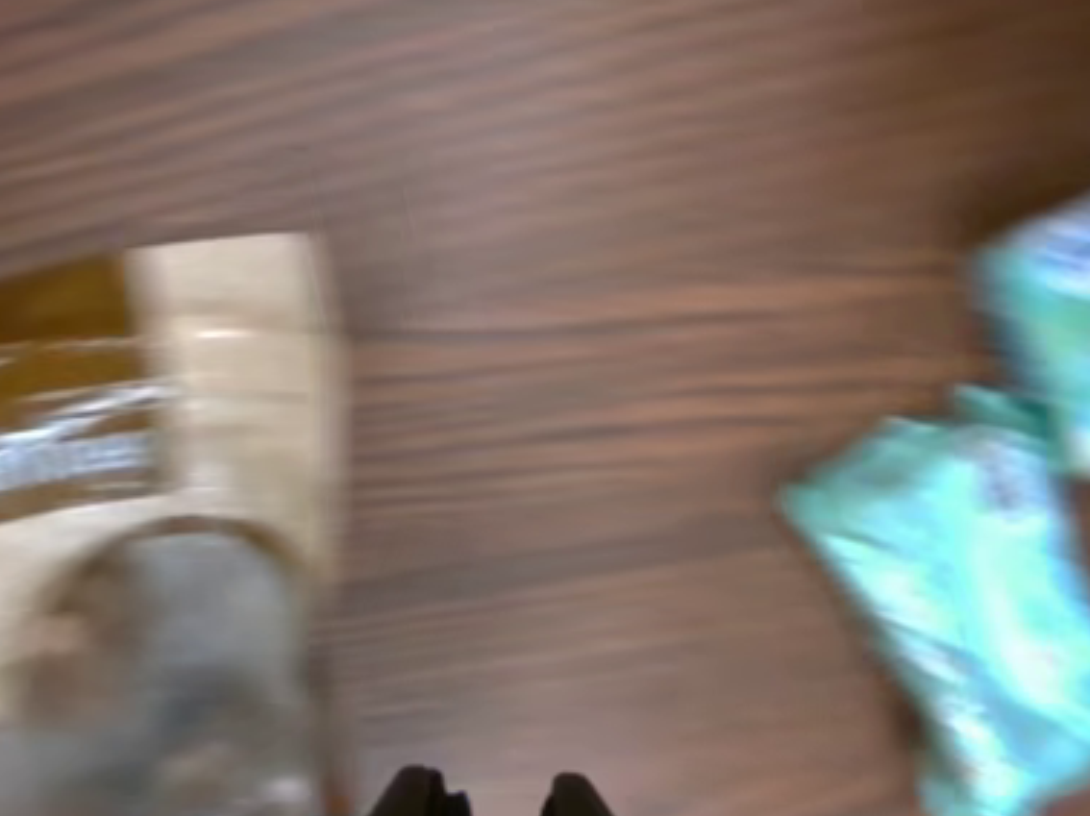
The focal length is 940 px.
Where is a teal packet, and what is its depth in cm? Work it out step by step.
Location: (932, 514)
Endpoints: (889, 421), (1065, 790)
Span in pixels = sqrt((1065 - 889)^2 + (790 - 421)^2) = 409 px
Real span: about 12.9 cm
Depth = focal length * real span / span in pixels = 940 * 12.9 / 409 = 29.6 cm
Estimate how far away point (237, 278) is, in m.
0.25
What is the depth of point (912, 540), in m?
0.27
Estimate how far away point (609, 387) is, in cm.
27.8
